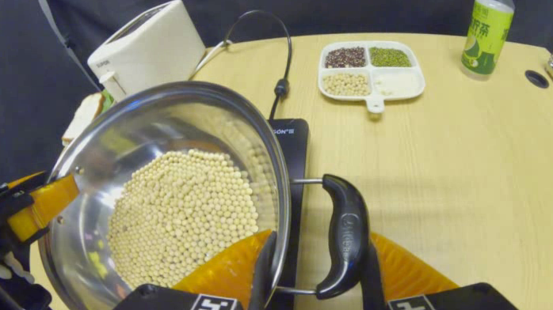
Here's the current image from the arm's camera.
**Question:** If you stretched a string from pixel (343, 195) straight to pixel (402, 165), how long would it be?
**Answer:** 175mm

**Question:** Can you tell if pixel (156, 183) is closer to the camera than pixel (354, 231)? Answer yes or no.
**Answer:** No

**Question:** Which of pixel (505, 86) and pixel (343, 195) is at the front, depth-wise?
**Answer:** Pixel (343, 195)

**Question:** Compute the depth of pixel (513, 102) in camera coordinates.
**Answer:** 257mm

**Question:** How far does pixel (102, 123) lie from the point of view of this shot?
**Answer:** 226mm

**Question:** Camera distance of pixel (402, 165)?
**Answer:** 266mm

